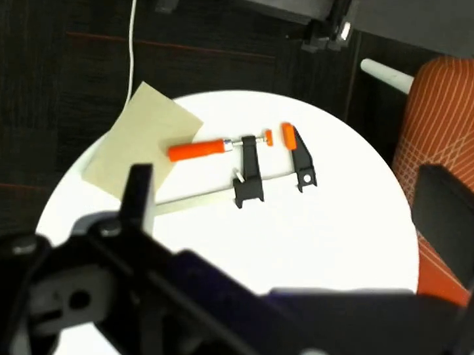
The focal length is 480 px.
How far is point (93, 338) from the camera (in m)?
0.746
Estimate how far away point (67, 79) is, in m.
1.372
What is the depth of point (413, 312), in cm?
9.1
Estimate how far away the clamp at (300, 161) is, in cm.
70.9
